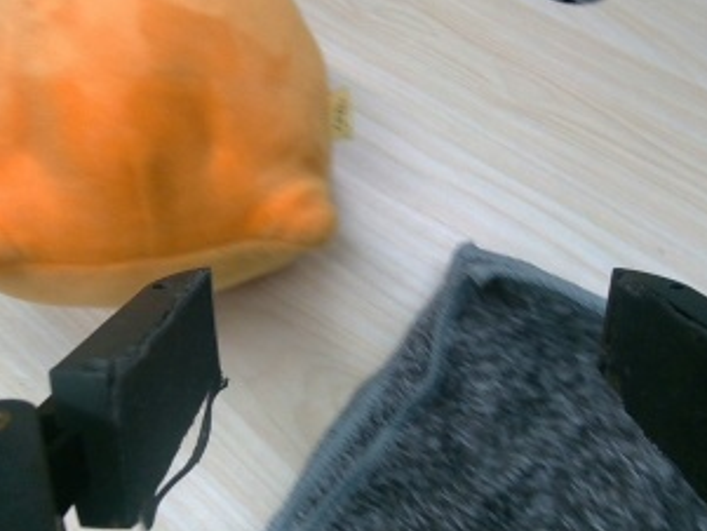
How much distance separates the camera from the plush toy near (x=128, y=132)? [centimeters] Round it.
13 centimeters
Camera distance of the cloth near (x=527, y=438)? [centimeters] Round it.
17 centimeters
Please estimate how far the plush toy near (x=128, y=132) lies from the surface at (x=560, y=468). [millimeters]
162 millimeters
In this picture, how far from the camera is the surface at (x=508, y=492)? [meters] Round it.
0.16 meters
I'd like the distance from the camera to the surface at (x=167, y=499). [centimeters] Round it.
18 centimeters
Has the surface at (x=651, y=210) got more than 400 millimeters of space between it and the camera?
No
